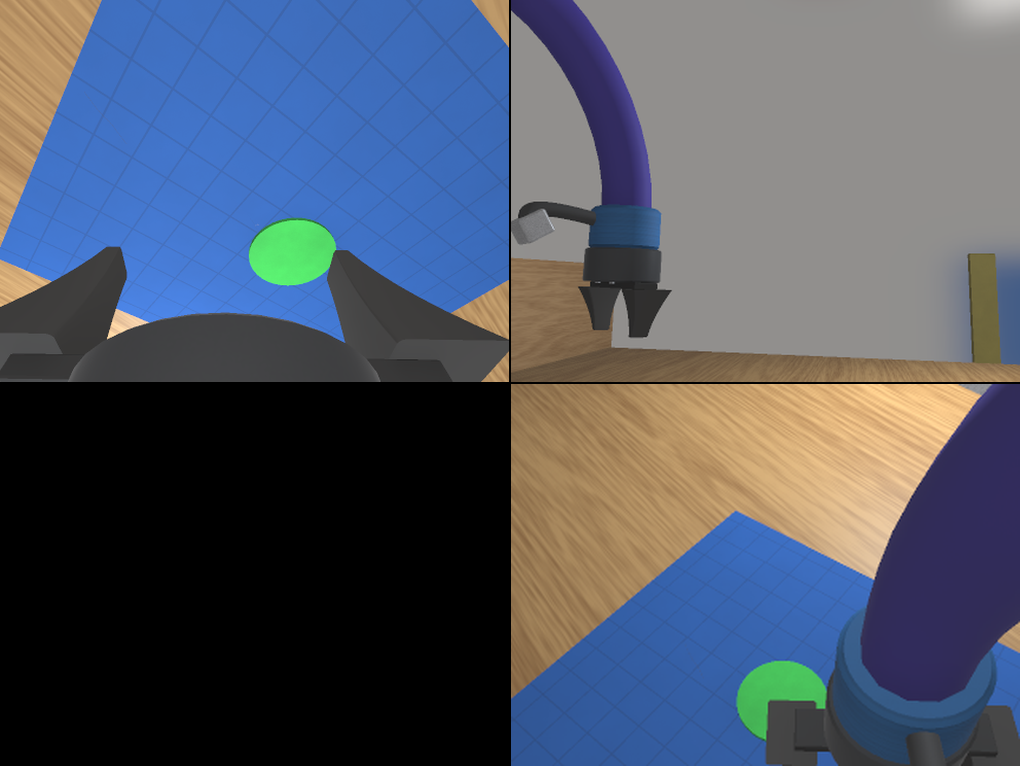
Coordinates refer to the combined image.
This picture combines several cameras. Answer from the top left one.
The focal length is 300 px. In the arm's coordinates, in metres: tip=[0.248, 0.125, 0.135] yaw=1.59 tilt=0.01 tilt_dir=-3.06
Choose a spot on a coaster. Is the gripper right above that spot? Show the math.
Coaster: pixel (291, 251)
Where the gripper would land: (229, 137)
Offset right in the image: about 0.065 m
Offset up in the image: about -0.117 m
Image right, in the arm's axes = (cos(yaw), sin(yaw)) = (cos(1.59), sin(1.59)) = (-0.019, 1.000)
Image up, in the arm's axes = (-sin(yaw), cos(yaw)) = (-1.000, -0.019)
Move = offset right * image right + offset up * image up = 0.065 * (-0.019, 1.000) + (-0.117) * (-1.000, -0.019) = (0.116, 0.067) m
Target = tip + move = (0.248, 0.125) + (0.116, 0.067) = (0.364, 0.192) m
Length of the move = sqrt(0.116^2 + 0.067^2) = 0.134 m
Lined up (within 0.02 m)? 0.134 >= 0.02, so no
